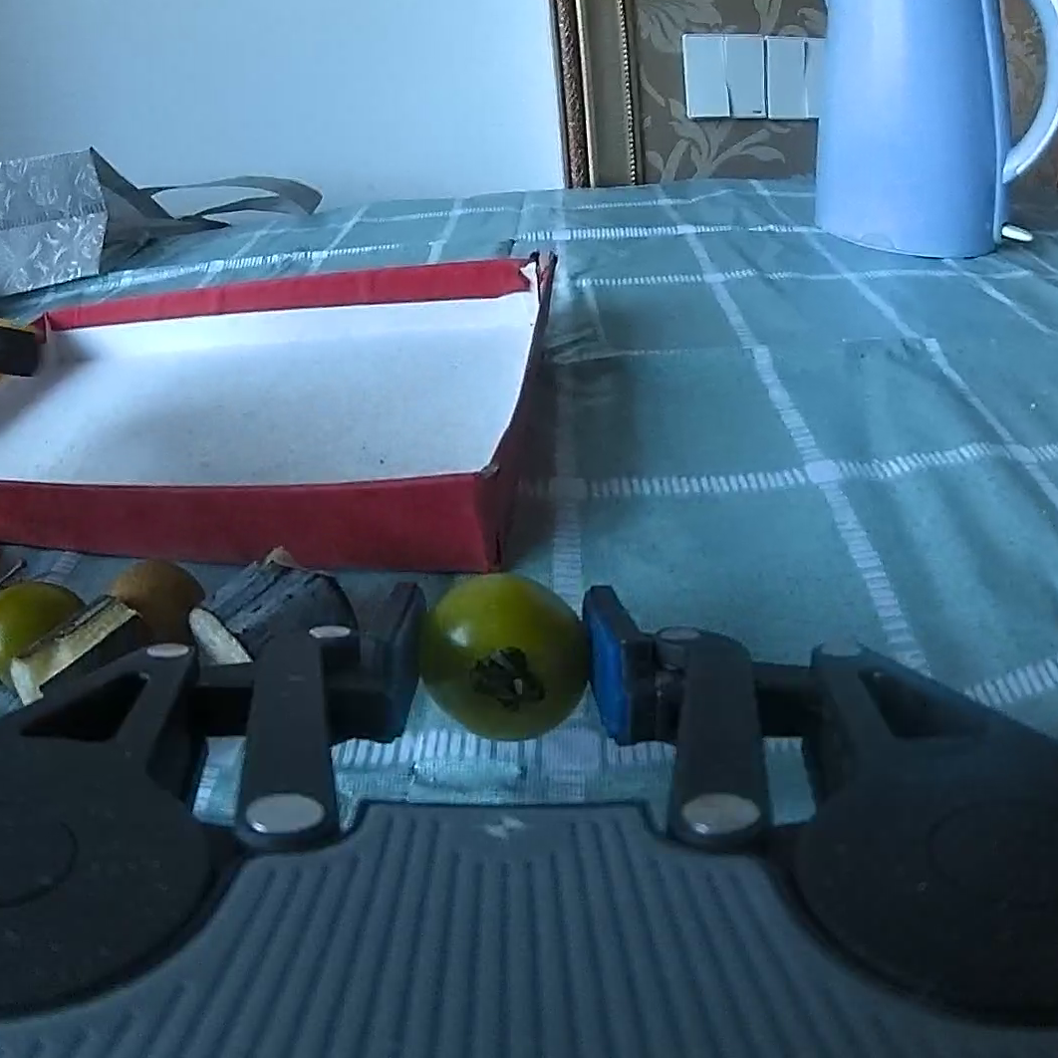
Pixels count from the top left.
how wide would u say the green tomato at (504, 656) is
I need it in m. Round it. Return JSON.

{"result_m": 0.03}

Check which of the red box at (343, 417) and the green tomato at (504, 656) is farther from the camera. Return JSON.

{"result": "red box"}

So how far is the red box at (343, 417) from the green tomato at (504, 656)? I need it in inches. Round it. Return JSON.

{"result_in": 8}

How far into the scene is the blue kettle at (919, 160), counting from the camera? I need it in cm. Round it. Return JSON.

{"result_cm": 42}

